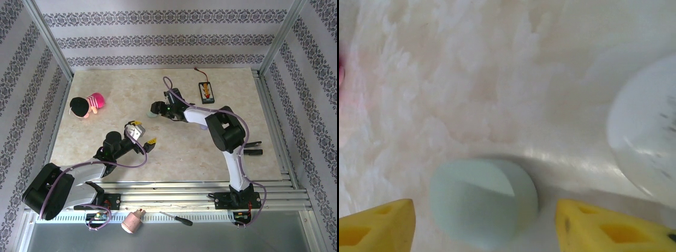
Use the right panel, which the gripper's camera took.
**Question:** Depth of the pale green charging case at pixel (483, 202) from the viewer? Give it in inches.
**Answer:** 4.2 inches.

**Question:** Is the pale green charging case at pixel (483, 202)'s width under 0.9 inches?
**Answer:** No.

